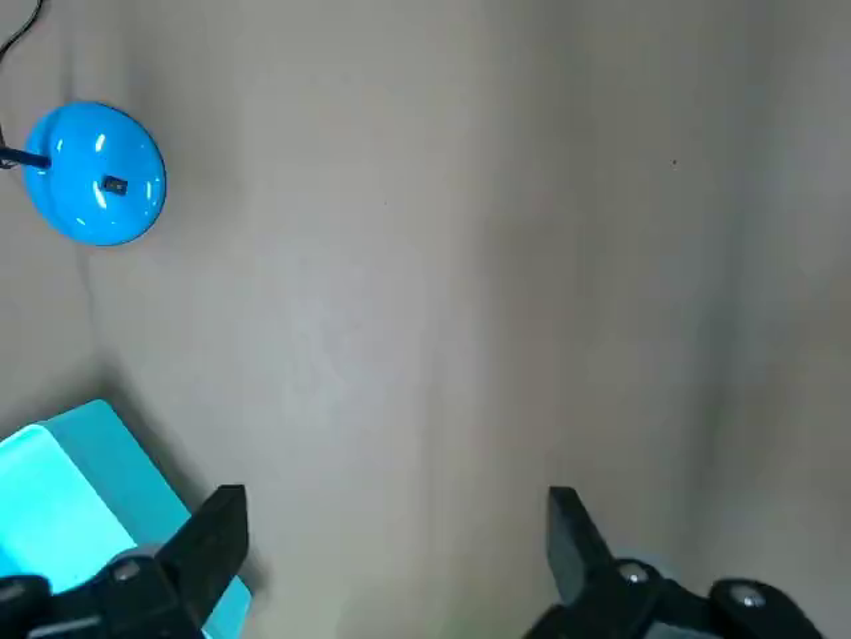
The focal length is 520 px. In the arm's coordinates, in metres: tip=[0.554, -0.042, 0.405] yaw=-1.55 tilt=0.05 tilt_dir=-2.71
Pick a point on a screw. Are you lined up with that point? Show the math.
Screw: at (742, 593)
Going straight down, the gripper lands at: (418, 308)
Gap right in the image ≈ 0.063 m
Gap up in the image ≈ 0.016 m, ignoring height (the point only appears below the landing spot because of the viewpoint)
Image right, in the arm's axes = (cos(yaw), sin(yaw)) = (cos(-1.55), sin(-1.55)) = (0.021, -1.000)
Image up, in the arm's axes = (-sin(yaw), cos(yaw)) = (1.000, 0.021)
Move = gap right * image right + gap up * image up = 0.063 * (0.021, -1.000) + 0.016 * (1.000, 0.021) = (0.017, -0.063) m
New position = tip + move = (0.554, -0.042) + (0.017, -0.063) = (0.571, -0.105) m
Distance to move = sqrt(0.017^2 + (-0.063)^2) = 0.065 m
Lined up (within 0.02 m)? 0.065 >= 0.02, so no
